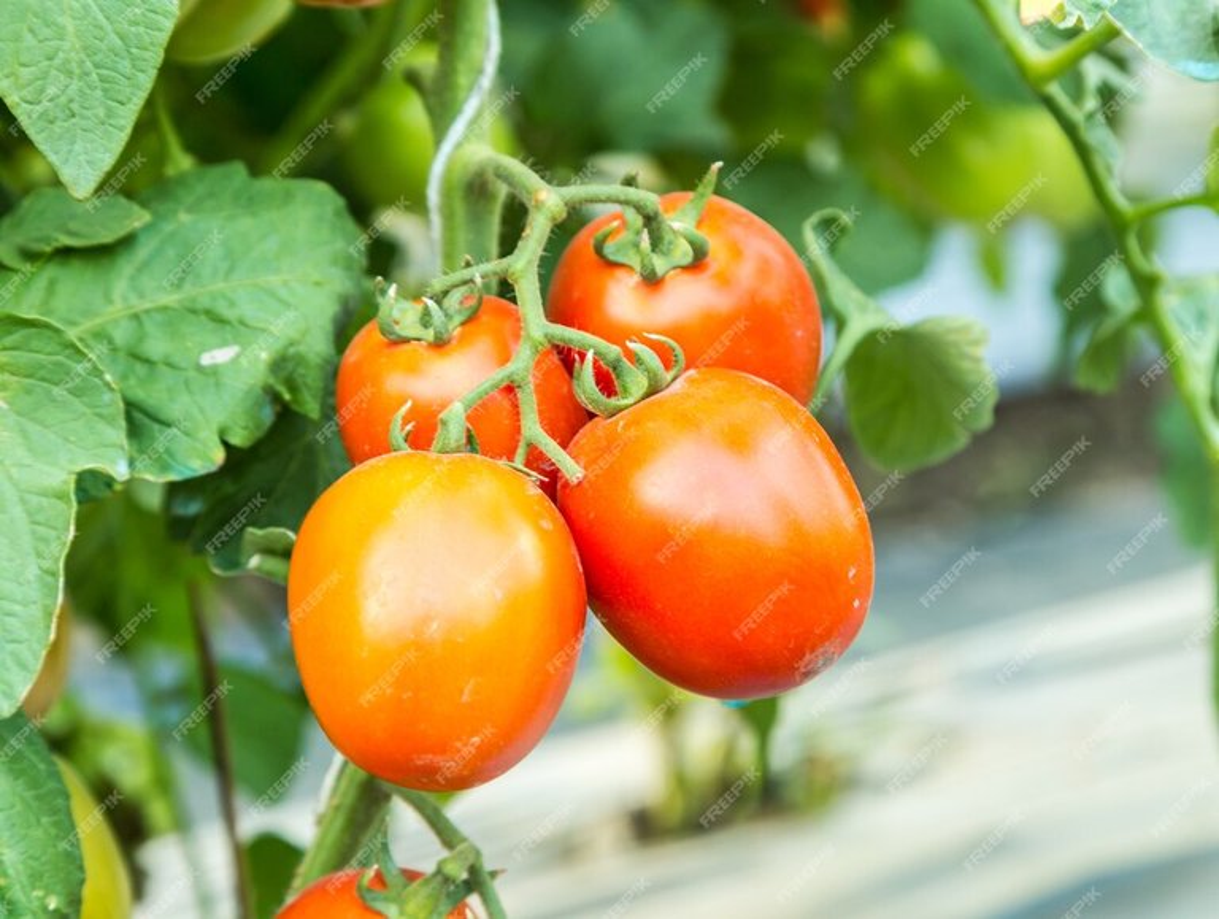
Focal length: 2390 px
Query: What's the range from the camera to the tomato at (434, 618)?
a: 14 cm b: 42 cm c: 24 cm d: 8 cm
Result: b
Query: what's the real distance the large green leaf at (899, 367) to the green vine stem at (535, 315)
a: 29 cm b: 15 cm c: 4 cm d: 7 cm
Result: b
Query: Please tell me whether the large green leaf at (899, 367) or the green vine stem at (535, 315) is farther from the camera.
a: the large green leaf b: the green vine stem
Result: a
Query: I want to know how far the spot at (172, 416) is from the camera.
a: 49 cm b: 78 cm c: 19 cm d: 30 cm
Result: a
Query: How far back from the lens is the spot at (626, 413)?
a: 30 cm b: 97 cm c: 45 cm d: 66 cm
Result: c
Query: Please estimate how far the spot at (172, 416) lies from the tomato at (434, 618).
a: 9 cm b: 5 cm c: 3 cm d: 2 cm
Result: a
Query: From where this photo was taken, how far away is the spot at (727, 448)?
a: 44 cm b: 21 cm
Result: a
